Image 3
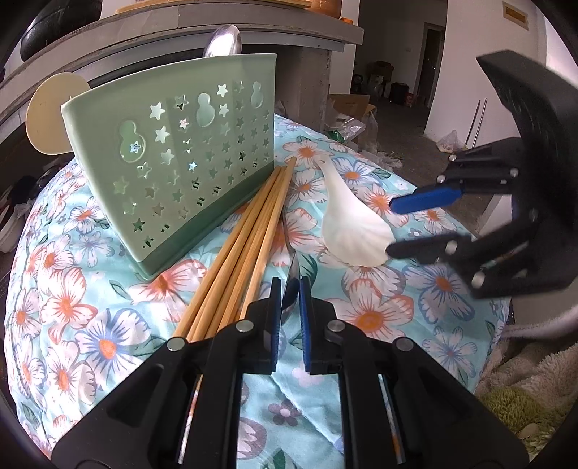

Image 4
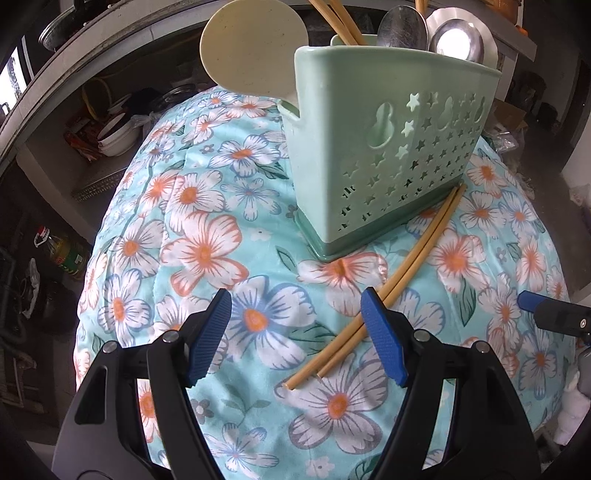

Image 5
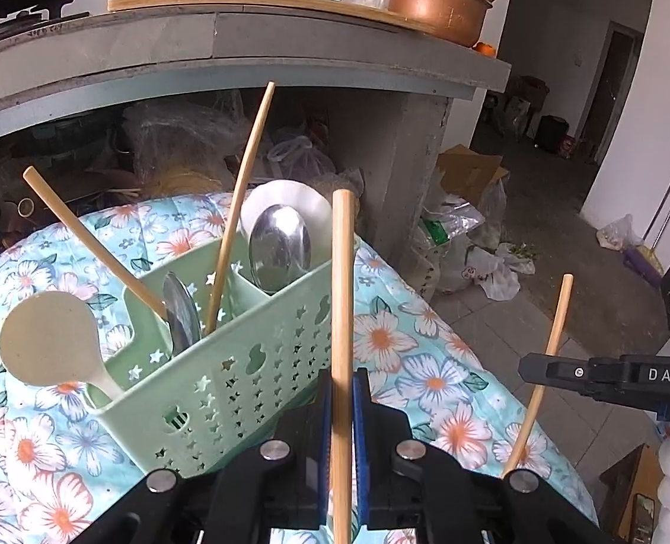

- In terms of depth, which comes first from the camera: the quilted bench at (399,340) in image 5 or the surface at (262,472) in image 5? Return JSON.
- {"result": "surface at (262,472) in image 5"}
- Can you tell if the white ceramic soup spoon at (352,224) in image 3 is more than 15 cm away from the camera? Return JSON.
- {"result": true}
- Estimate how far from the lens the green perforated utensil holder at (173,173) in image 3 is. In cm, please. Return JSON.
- {"result_cm": 13.4}
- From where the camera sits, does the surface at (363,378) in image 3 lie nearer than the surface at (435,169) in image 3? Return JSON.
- {"result": true}
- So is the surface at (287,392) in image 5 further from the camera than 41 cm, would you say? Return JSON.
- {"result": false}
